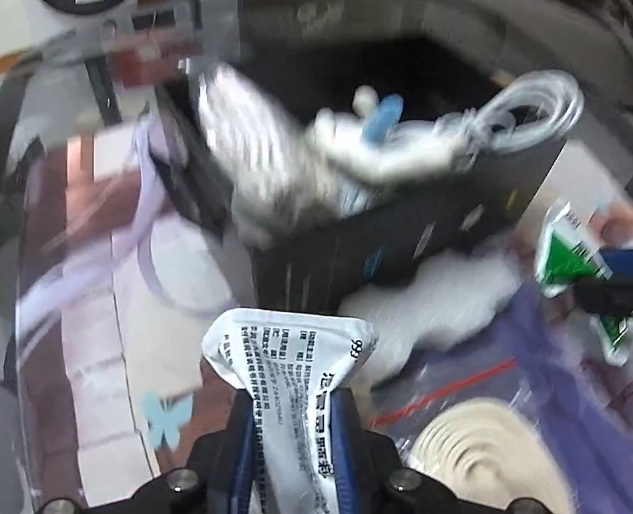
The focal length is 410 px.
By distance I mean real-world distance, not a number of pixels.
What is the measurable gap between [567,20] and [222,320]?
5.000 ft

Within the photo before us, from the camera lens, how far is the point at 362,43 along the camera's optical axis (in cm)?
22.4

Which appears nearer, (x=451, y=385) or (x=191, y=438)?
(x=191, y=438)

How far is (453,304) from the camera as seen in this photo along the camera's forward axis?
176mm

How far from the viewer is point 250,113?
0.533 ft

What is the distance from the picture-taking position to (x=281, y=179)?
140 millimetres

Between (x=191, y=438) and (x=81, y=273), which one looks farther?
(x=81, y=273)

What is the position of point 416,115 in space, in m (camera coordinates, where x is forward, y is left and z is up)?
(0.264, -0.068, 0.097)

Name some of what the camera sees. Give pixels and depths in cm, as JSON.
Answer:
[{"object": "black box", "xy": [404, 245], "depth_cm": 16.9}, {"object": "white sachet", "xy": [290, 378], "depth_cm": 11.5}]

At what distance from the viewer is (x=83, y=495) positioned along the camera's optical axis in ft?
0.427

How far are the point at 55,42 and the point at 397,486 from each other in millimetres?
576

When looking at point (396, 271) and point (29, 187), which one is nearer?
point (396, 271)

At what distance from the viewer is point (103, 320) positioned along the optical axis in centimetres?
17.9

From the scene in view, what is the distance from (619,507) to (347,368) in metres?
0.174

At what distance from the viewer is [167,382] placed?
165 millimetres

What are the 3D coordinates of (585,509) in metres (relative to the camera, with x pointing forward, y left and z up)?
(0.138, -0.133, -0.117)

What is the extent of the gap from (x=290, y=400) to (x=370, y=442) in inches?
1.18

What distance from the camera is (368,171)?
18.0 centimetres
